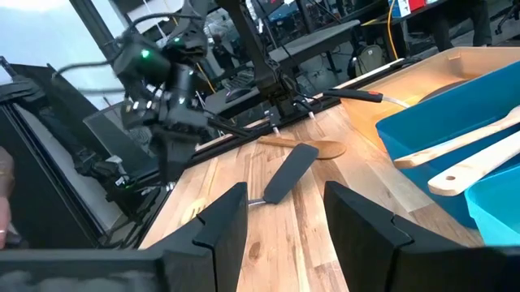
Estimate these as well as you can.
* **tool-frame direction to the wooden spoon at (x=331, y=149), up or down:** down
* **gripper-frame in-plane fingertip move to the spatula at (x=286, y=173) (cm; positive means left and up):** -2.3, -15.4
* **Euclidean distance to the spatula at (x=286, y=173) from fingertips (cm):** 35.8
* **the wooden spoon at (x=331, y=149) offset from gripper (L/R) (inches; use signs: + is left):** -4.6
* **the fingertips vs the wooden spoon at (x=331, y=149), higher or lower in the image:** lower
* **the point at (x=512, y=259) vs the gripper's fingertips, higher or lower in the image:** lower
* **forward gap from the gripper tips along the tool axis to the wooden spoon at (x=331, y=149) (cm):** 39.2
